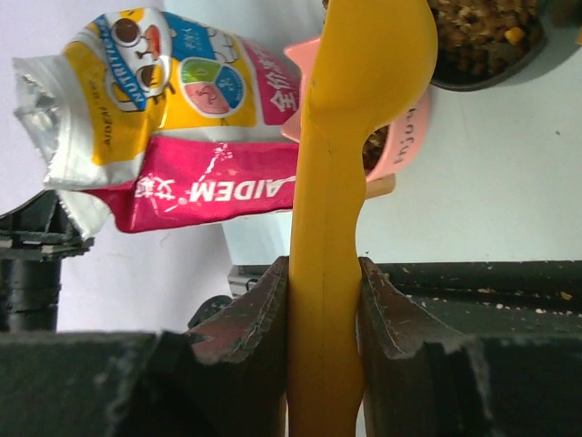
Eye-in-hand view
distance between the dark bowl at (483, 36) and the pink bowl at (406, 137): 0.085 m
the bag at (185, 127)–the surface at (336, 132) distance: 0.271 m
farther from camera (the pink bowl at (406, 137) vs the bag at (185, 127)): the bag
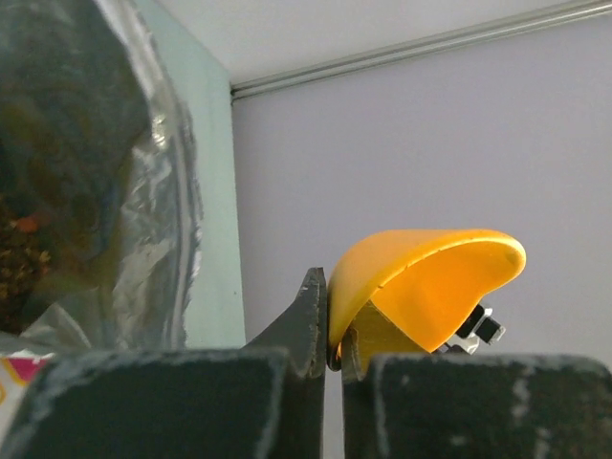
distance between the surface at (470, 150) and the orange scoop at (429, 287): 0.780 m
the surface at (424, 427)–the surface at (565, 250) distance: 0.871 m
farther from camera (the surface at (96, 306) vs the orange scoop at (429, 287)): the surface at (96, 306)
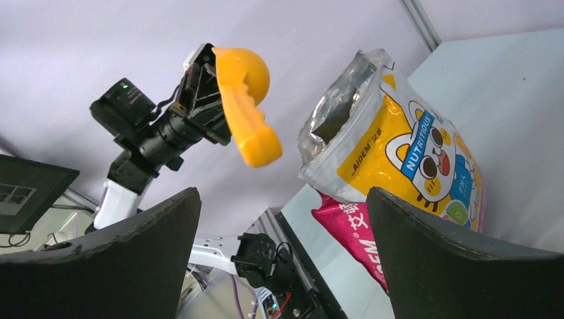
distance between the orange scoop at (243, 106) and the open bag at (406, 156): 0.196 m
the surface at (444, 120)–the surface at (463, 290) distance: 0.347 m
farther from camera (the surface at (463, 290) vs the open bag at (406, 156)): the open bag at (406, 156)
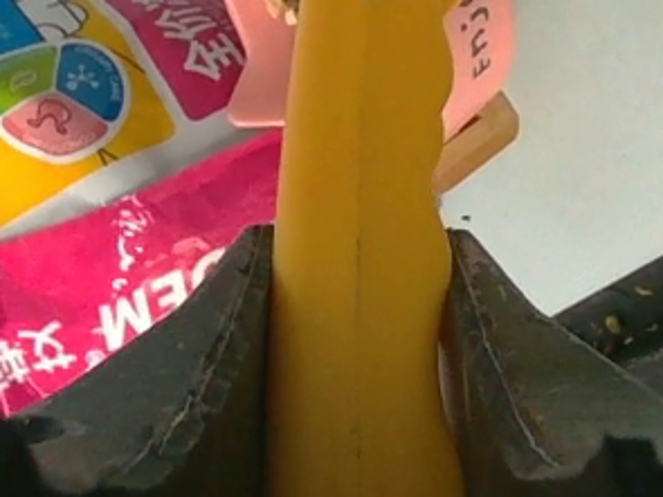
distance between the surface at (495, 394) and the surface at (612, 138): 0.285 m
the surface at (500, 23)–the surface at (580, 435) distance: 0.273 m
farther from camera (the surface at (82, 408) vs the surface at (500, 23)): the surface at (500, 23)
